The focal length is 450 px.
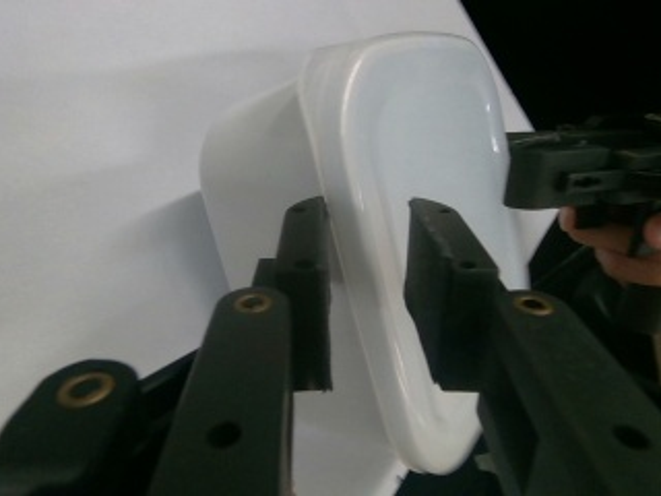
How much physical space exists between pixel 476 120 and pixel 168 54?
129 mm

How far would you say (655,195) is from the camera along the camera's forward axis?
17.1 cm

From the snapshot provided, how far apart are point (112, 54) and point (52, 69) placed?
0.080 feet

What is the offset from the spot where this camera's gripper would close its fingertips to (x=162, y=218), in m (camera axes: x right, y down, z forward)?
(-0.067, -0.006, 0.055)

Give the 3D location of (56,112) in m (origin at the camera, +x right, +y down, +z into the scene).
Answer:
(-0.091, -0.045, 0.150)

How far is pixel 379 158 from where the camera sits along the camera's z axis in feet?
0.393

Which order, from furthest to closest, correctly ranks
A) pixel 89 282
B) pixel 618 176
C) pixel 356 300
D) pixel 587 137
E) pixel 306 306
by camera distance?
pixel 587 137 → pixel 618 176 → pixel 89 282 → pixel 356 300 → pixel 306 306

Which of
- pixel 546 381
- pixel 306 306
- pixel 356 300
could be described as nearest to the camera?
pixel 546 381

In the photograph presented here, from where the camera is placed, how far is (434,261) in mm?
87

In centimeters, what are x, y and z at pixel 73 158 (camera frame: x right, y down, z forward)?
(-8.5, -3.0, 14.8)

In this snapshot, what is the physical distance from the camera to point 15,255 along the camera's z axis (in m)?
0.128

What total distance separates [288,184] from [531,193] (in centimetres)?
9.9

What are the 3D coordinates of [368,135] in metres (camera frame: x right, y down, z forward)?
(0.010, -0.029, 0.117)

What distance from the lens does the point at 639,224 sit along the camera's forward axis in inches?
7.51

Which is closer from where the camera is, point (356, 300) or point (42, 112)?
point (356, 300)

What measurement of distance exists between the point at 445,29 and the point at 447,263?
41.0 centimetres

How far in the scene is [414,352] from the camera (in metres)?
0.126

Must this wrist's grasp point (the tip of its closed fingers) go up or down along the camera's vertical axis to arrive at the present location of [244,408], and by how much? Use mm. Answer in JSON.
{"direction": "down", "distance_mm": 24}

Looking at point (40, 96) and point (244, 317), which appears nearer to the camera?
point (244, 317)

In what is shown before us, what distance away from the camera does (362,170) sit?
0.371 ft

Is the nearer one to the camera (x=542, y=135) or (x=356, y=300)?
(x=356, y=300)

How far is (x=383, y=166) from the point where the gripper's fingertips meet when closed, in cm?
2.4

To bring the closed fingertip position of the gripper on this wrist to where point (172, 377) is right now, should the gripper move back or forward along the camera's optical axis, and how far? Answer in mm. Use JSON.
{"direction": "back", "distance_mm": 38}

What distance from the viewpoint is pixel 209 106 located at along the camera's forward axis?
19.5 cm

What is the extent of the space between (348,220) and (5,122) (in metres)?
0.112

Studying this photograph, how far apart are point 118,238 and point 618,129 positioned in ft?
0.753

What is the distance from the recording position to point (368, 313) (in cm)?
12.0
